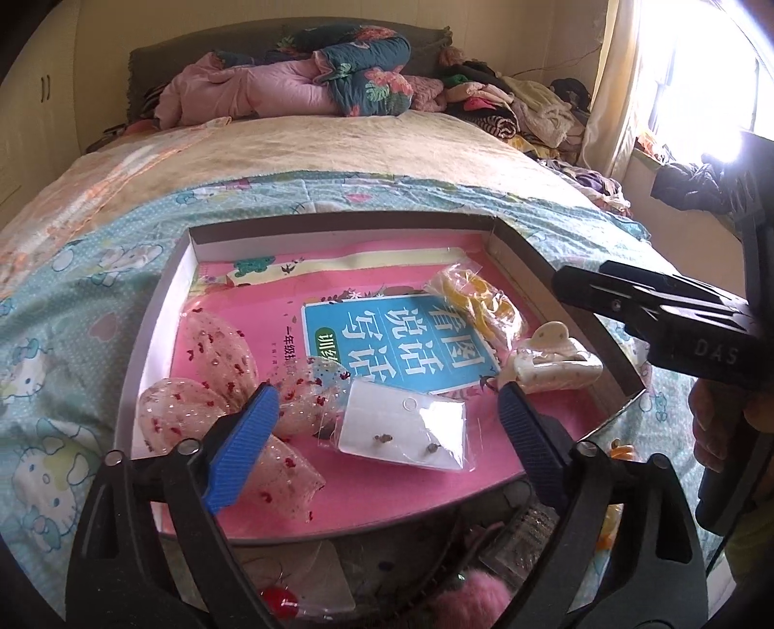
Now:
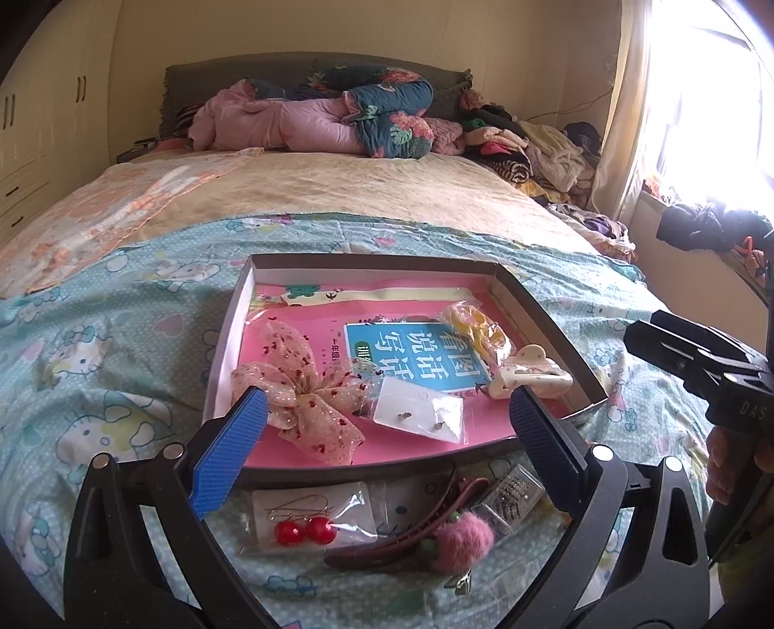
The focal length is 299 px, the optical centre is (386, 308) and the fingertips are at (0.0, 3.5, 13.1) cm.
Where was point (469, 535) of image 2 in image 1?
[478, 610]
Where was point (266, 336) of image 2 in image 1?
[192, 335]
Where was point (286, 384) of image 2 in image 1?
[213, 406]
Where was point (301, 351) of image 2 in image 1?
[234, 353]
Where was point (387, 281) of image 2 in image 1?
[359, 245]
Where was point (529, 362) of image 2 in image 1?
[550, 345]
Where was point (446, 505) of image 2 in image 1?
[446, 568]
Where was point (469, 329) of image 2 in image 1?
[468, 302]
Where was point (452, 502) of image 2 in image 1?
[454, 565]
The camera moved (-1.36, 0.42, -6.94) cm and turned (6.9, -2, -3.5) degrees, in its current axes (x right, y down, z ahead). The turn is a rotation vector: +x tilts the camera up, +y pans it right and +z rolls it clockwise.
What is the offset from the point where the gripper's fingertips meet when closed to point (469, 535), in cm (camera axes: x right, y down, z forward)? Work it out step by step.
Same point in image 1: (478, 610)
Lens distortion: too large to triangulate
Estimated depth ≈ 11.8 cm
Right of the camera ≈ 4.3 cm
Down from the camera ≈ 11.9 cm
From the fingertips = (right, down, depth) - fingertips = (4.3, 11.9, 11.8) - (0.0, 3.5, 13.1) = (4.3, 8.4, -1.3) cm
Between the fingers? no
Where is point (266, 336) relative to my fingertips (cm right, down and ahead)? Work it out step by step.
Same point in image 1: (192, 335)
Lens distortion: too large to triangulate
Estimated depth ≈ 20.5 cm
Right of the camera ≈ -8.7 cm
Down from the camera ≈ 2.1 cm
From the fingertips = (right, down, depth) - fingertips = (-8.7, 2.1, 20.5) - (0.0, 3.5, 13.1) = (-8.7, -1.4, 7.4) cm
Between the fingers? no
